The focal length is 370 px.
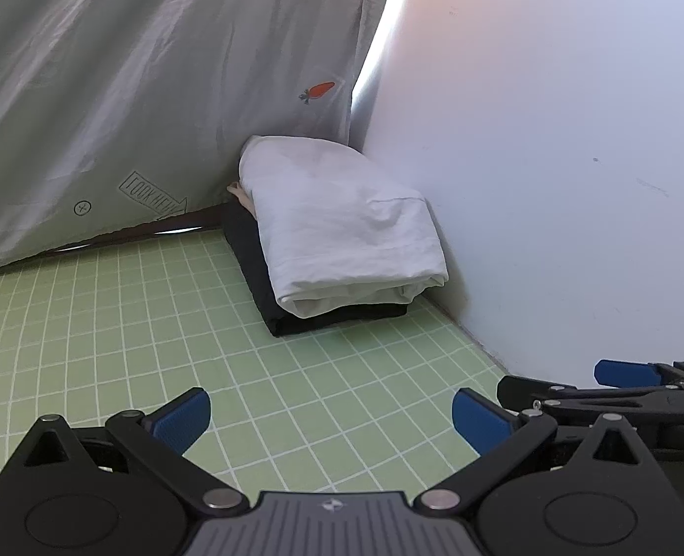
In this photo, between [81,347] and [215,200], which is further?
[215,200]

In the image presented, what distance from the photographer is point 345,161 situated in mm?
595

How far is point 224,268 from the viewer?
0.574 m

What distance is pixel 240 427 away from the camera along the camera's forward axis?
0.337 m

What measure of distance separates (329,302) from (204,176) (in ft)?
1.078

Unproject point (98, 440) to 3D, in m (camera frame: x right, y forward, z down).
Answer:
(-0.063, 0.073, 0.041)

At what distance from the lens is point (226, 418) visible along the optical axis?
0.342 metres

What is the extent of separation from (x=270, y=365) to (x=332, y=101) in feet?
1.520

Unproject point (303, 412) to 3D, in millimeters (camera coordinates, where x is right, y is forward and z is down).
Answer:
(-40, 368, 140)

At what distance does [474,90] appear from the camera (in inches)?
17.65

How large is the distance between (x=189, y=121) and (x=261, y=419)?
0.445 metres

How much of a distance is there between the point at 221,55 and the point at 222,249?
0.331 meters

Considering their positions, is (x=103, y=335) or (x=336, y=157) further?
(x=336, y=157)

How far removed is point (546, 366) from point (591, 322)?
0.302 feet

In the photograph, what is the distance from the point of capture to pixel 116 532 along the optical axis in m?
0.041

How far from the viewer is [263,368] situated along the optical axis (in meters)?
0.410

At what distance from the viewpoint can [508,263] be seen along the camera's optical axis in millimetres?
465

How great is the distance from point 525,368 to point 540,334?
5.6 cm

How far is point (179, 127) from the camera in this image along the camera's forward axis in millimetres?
502

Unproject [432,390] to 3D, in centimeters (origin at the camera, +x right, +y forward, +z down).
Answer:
(11.1, 42.9, 13.6)

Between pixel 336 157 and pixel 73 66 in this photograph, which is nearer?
pixel 73 66
